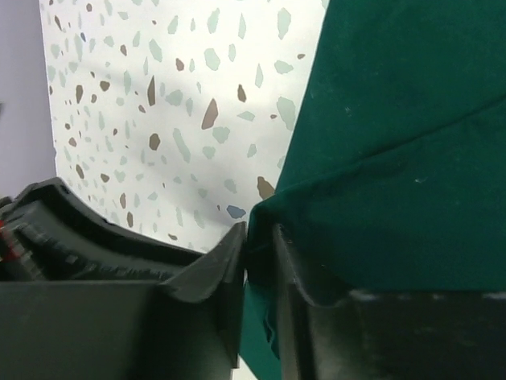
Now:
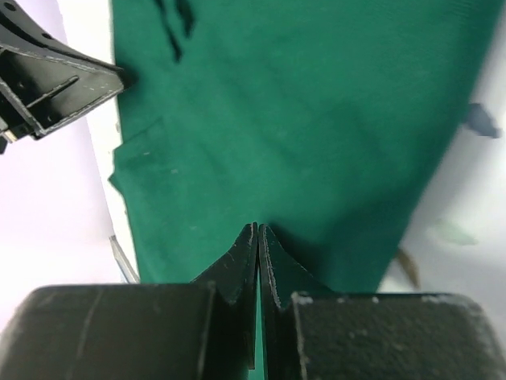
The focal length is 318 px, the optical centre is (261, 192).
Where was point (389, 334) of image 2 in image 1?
on the gripper
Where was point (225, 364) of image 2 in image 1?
on the gripper
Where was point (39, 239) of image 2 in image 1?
out of view
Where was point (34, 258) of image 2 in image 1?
out of view
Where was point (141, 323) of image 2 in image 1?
on the gripper
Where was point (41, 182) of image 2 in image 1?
out of view
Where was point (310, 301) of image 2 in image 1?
on the gripper
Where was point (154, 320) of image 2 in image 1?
on the gripper
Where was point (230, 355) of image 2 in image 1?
on the gripper
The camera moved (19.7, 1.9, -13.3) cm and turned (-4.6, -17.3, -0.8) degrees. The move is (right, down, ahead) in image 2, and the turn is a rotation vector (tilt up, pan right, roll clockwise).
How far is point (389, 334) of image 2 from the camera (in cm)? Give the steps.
Match in image 1: it moves with the camera, so can't triangulate
Depth by eye ≈ 3.1 cm
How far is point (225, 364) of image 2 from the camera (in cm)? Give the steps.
Match in image 1: it moves with the camera, so can't triangulate
Depth by eye ≈ 4.7 cm
